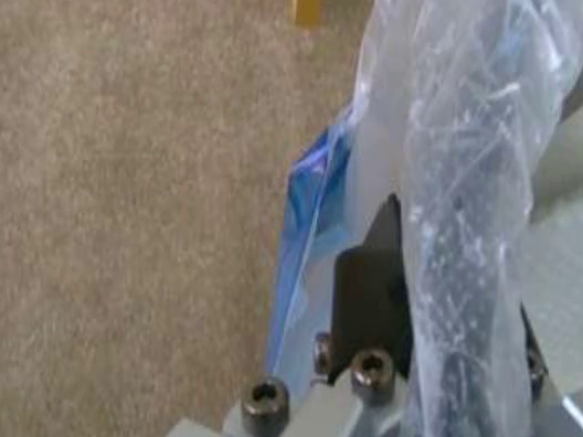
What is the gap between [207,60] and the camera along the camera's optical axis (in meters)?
0.534

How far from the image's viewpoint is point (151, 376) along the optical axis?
41.9cm

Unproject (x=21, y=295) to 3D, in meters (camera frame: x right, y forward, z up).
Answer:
(-0.203, 0.435, -0.044)

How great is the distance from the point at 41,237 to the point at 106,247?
0.163 feet

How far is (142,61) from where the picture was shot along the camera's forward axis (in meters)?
0.527

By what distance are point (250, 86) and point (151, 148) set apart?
0.334 feet

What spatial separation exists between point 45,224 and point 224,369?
170 mm

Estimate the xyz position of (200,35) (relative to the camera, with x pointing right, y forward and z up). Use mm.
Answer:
(-86, 545, 133)

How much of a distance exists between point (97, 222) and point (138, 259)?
0.140 ft

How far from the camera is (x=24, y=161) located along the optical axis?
47.8cm

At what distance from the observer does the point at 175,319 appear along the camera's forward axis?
0.437 meters

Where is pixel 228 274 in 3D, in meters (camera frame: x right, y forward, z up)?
(-0.051, 0.454, -0.035)

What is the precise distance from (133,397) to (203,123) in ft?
0.636

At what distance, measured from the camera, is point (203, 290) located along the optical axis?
0.447 m

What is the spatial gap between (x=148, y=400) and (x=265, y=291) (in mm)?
108

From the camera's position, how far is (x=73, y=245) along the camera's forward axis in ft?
1.489

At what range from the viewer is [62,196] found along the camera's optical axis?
469 mm

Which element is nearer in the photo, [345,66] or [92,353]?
[92,353]

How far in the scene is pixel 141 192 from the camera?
47.6 centimetres
